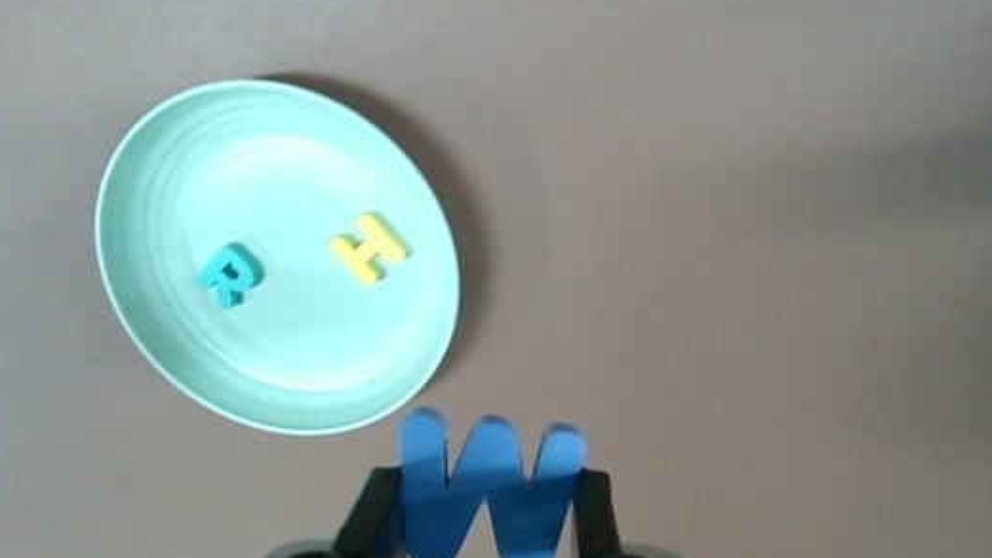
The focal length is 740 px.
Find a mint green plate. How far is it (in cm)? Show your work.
Pixel: (263, 168)
Opposite edges: (139, 120), (414, 395)
Size in pixels = √((414 - 139)² + (395 - 120)²) = 389 px
Physical size ≈ 19.8 cm
Distance = focal length · physical size / size in pixels = 740 · 19.8 / 389 = 37.7 cm
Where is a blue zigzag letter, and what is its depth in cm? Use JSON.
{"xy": [440, 507], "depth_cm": 15.5}
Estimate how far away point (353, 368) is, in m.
0.424
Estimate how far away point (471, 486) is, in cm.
15.6
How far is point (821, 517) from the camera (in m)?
0.433
